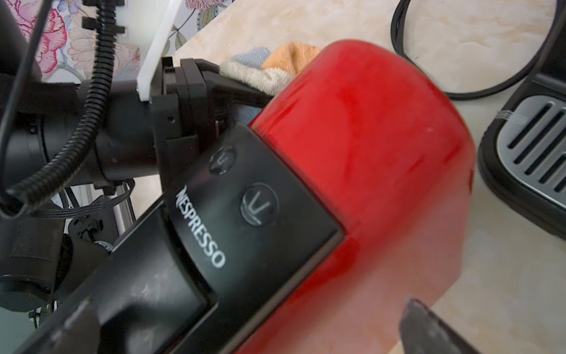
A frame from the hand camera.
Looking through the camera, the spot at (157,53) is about 5.5 inches away.
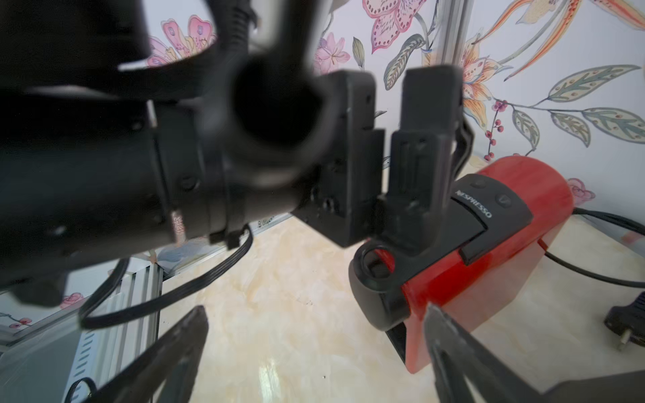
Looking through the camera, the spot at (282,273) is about 16.5 inches away.
